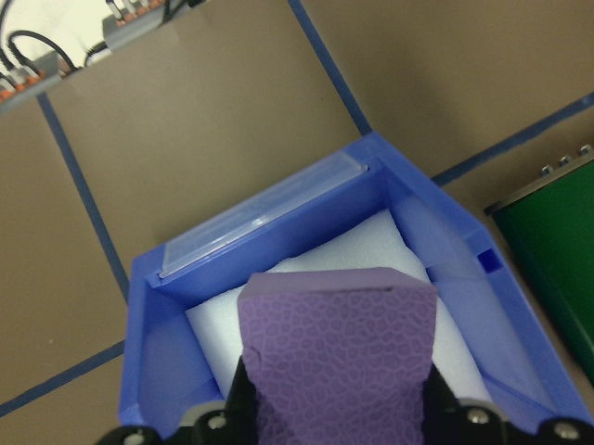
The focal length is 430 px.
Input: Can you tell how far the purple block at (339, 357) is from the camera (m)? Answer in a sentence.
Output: From the lens, the purple block at (339, 357) is about 0.133 m away.
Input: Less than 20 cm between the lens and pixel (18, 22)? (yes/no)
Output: no
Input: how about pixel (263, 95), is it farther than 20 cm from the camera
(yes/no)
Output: yes
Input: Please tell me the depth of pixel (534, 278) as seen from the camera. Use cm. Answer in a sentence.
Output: The camera sees pixel (534, 278) at a depth of 31.2 cm.
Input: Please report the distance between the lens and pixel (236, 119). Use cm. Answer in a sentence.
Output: The depth of pixel (236, 119) is 41.6 cm.
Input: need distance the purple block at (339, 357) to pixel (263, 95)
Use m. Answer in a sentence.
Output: Measured in 3D, the distance from the purple block at (339, 357) to pixel (263, 95) is 0.332 m.
